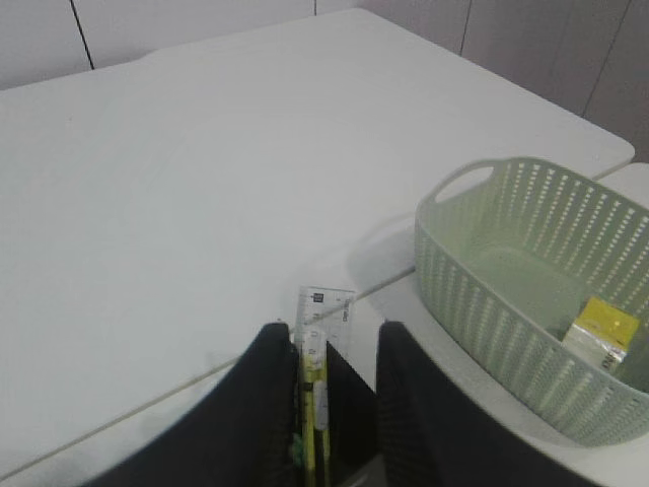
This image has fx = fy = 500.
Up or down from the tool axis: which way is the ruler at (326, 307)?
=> Down.
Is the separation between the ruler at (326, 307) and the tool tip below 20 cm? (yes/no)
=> Yes.
